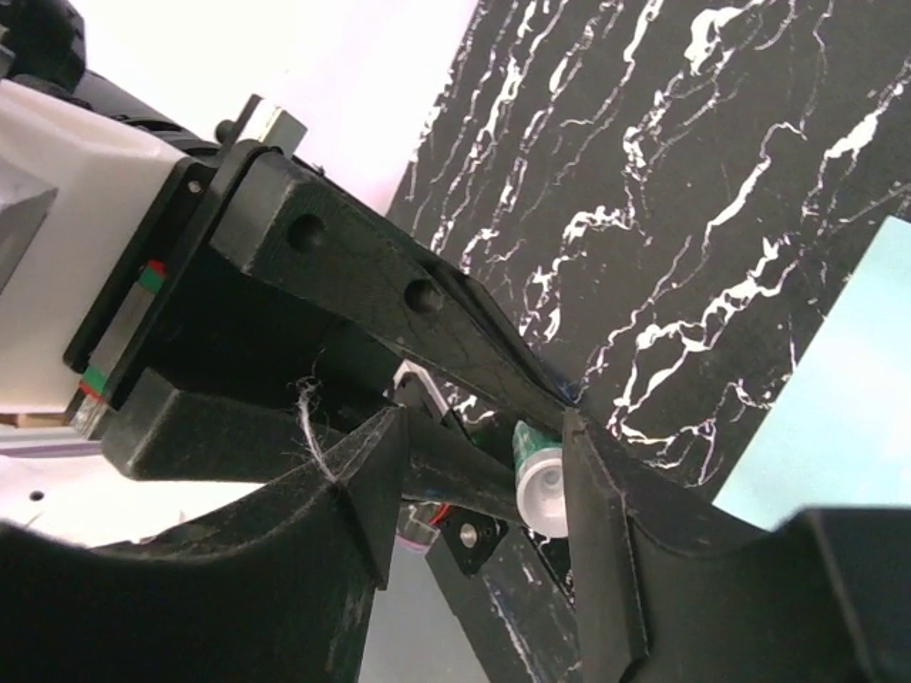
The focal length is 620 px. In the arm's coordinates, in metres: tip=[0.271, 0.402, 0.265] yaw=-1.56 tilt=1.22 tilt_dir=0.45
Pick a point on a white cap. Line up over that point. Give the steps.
White cap: at (540, 477)
Where the gripper would land: (540, 421)
Error right in the picture ≈ 0.004 m
Error up in the picture ≈ -0.014 m
Picture right, in the arm's axes = (cos(yaw), sin(yaw)) = (cos(-1.56), sin(-1.56)) = (0.011, -1.000)
Picture up, in the arm's axes = (-sin(yaw), cos(yaw)) = (1.000, 0.011)
Move = error right × picture right + error up × picture up = 0.004 × (0.011, -1.000) + (-0.014) × (1.000, 0.011) = (-0.014, -0.004) m
New position = tip + move = (0.271, 0.402) + (-0.014, -0.004) = (0.257, 0.398) m
Length of the move = √((-0.014)² + (-0.004)²) = 0.015 m
Already lined up (within 0.02 m)? 0.015 < 0.02, so yes
